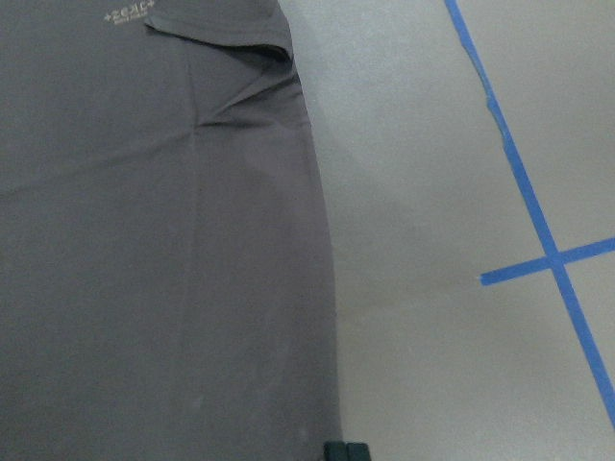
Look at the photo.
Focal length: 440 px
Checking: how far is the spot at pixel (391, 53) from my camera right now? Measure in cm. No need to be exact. around 41 centimetres
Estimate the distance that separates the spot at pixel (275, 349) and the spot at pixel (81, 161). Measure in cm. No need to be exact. around 23 centimetres
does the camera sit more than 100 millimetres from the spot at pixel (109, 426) yep
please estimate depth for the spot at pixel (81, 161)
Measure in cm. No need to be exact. around 38 centimetres
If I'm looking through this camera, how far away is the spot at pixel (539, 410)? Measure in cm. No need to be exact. around 33 centimetres
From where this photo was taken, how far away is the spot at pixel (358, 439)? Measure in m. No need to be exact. around 0.34 metres
